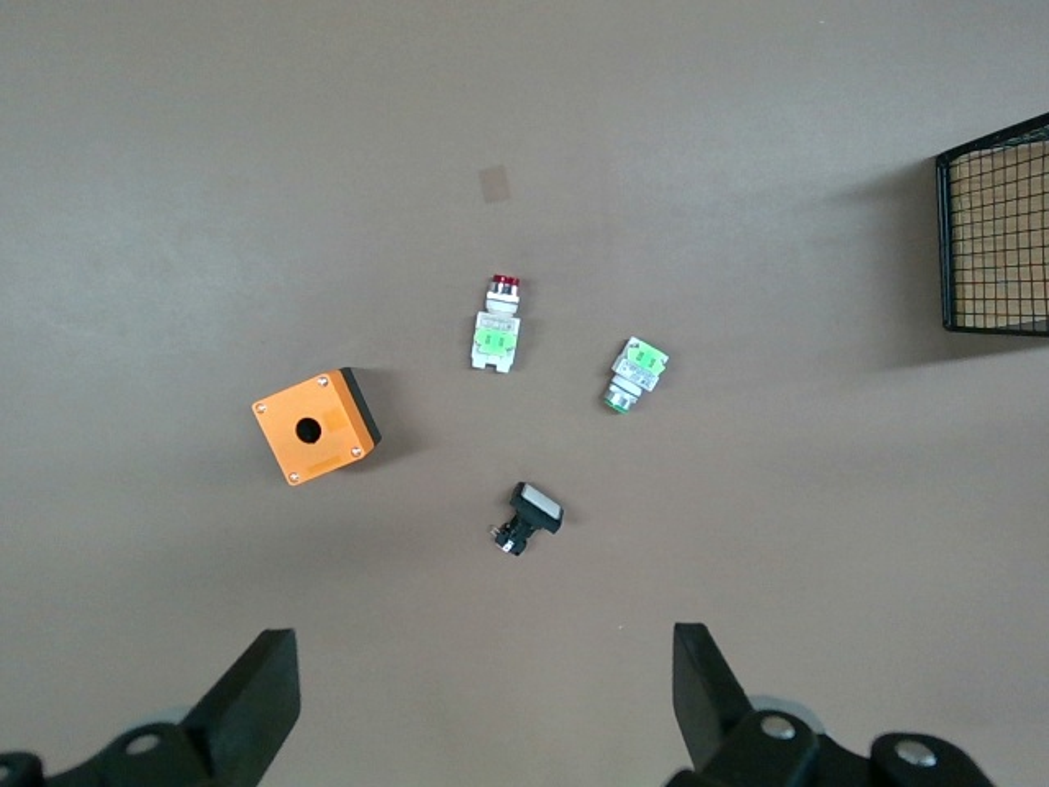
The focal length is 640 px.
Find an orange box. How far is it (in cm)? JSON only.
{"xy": [318, 425], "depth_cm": 53.5}
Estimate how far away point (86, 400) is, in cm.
58.5
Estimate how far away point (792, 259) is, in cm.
56.7
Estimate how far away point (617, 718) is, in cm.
63.6
